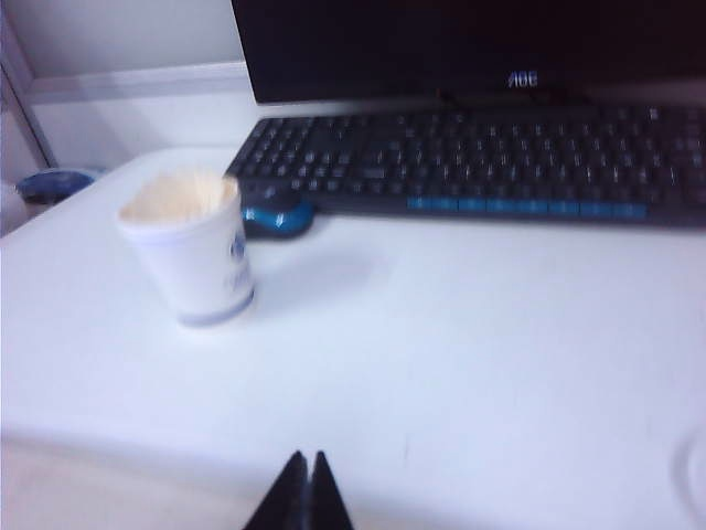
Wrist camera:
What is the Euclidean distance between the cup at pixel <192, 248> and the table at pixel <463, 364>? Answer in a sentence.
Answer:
I get 173 millimeters.
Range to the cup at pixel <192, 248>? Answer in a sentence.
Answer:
The depth is 297 millimeters.
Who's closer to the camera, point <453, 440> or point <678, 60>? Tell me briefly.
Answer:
Point <453, 440>, it seems.
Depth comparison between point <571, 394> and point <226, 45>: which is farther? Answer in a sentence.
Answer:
I think point <226, 45>.
